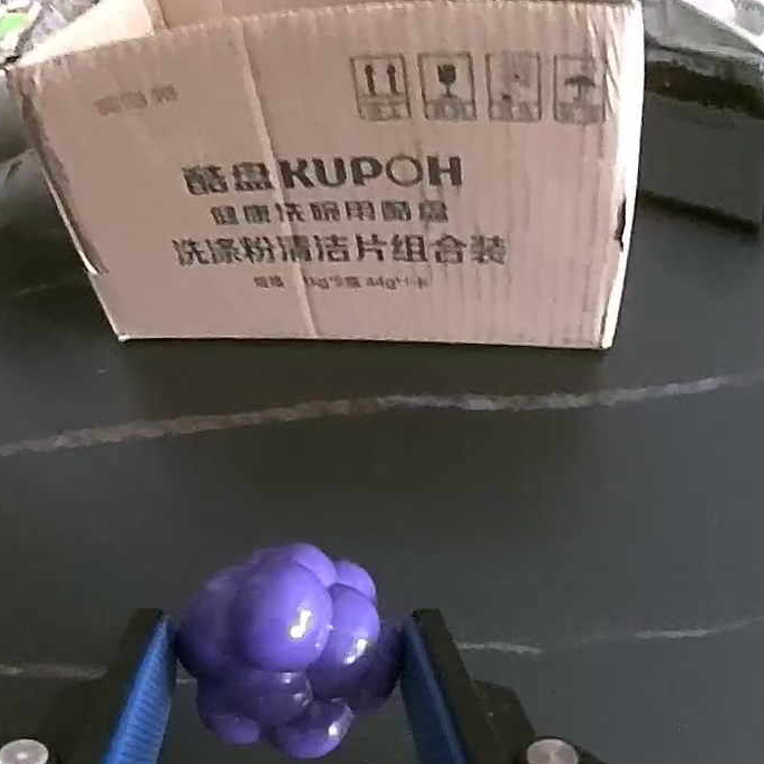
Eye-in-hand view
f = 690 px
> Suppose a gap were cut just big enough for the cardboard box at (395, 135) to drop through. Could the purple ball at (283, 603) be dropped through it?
yes
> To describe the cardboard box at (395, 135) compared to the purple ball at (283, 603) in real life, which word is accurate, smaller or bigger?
bigger
